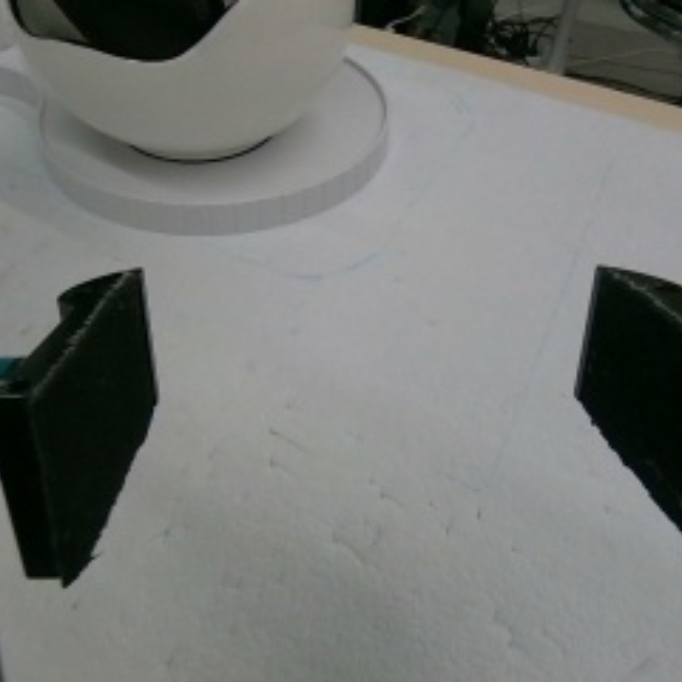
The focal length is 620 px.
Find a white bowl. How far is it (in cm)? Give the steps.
Location: (194, 106)
Endpoints: (57, 101), (336, 66)
Size in the image = √((336 - 57)² + (101 - 66)²) = 281 px
True size ≈ 10.8 cm
Depth = focal length × true size / size in the image = 620 × 10.8 / 281 = 23.8 cm
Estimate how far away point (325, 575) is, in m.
0.161
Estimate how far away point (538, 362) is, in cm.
21.2
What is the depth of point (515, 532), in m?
0.170
